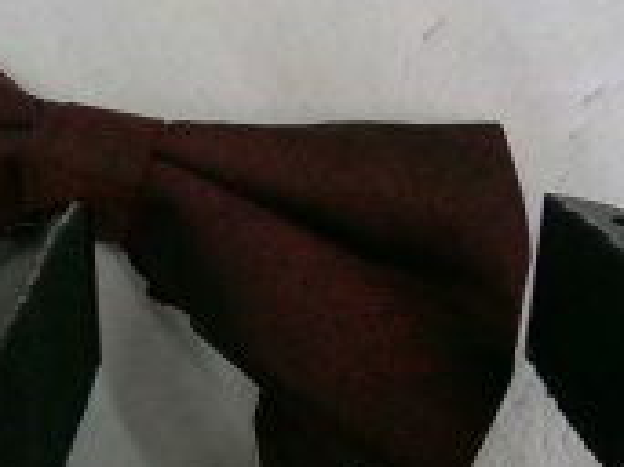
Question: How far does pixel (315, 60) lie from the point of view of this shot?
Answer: 12.9 cm

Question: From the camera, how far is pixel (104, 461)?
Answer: 11.0 cm

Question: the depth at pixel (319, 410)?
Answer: 9.5 cm

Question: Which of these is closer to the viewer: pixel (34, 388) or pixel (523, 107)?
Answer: pixel (34, 388)

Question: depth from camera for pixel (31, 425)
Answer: 6.7 cm

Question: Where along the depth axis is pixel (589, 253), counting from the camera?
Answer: 8.5 cm

